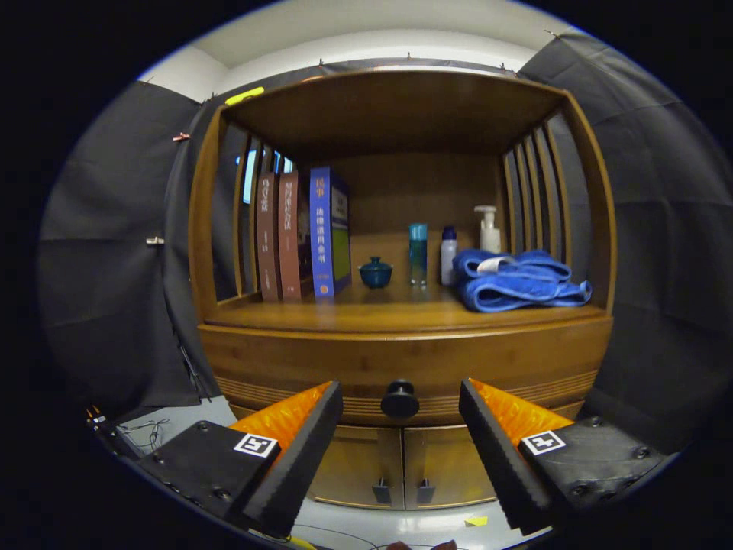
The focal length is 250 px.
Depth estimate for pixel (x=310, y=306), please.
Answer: 14.4in.
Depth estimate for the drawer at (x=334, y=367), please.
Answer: 10.0in.
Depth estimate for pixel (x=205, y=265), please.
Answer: 11.6in.
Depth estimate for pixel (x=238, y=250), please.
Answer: 14.7in.
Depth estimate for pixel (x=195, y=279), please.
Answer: 10.8in.
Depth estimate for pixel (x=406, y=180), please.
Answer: 22.0in.
